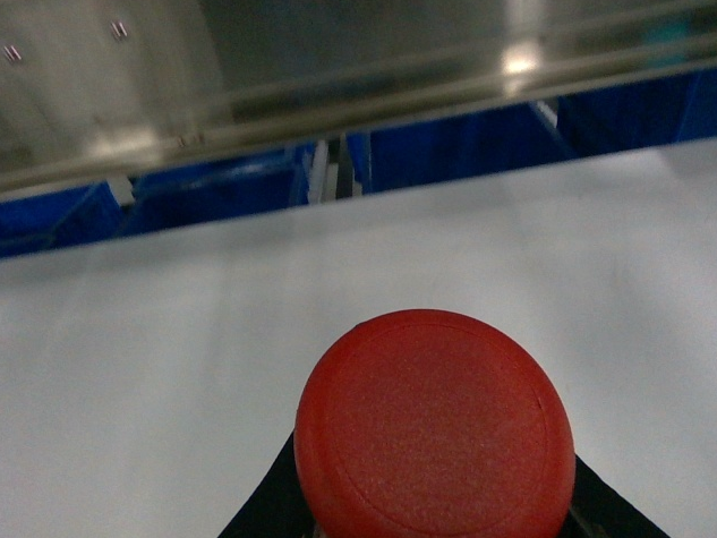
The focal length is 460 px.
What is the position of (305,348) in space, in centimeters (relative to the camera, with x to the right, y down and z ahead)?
(-3.1, 4.6, 26.4)

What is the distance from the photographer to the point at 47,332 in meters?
0.309

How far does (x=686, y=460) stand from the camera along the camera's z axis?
0.192m

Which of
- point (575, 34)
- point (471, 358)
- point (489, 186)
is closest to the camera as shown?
point (471, 358)

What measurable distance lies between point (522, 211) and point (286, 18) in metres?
0.183

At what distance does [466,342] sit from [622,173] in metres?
0.298

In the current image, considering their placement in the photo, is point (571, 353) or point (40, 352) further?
point (40, 352)

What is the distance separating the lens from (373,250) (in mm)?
303

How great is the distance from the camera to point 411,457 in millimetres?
61

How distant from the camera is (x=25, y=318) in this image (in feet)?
1.053

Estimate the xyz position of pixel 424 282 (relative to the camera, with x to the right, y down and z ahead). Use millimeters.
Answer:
(40, 8, 279)

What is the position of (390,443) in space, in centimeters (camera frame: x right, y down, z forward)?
(0.4, 2.3, 6.1)

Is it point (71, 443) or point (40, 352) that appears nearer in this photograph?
point (71, 443)

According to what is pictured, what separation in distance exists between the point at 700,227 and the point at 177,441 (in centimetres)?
32.2

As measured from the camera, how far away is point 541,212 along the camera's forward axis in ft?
0.976

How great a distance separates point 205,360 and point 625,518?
0.245 metres

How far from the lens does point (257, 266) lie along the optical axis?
0.312 m

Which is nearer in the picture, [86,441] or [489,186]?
[86,441]

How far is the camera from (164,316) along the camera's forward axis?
299mm

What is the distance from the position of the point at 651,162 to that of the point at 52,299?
42.8cm

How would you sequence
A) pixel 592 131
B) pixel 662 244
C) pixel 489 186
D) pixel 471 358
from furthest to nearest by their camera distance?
1. pixel 592 131
2. pixel 489 186
3. pixel 662 244
4. pixel 471 358

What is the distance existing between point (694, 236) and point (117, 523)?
0.347 meters

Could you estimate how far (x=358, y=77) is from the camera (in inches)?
9.43
